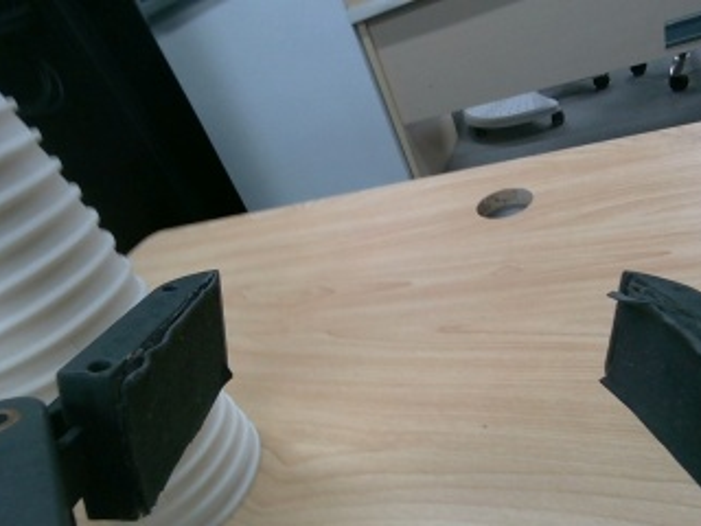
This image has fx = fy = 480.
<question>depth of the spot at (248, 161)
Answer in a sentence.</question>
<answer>From the lens, the spot at (248, 161) is about 193.7 cm away.</answer>
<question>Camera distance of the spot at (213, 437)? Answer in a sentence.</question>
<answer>The spot at (213, 437) appears at a camera distance of 25.5 cm.</answer>
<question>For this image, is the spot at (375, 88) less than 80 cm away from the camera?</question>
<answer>no</answer>
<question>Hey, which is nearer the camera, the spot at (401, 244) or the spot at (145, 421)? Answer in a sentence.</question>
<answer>Of the two, the spot at (401, 244) and the spot at (145, 421), the one nearest the camera is the spot at (145, 421).</answer>
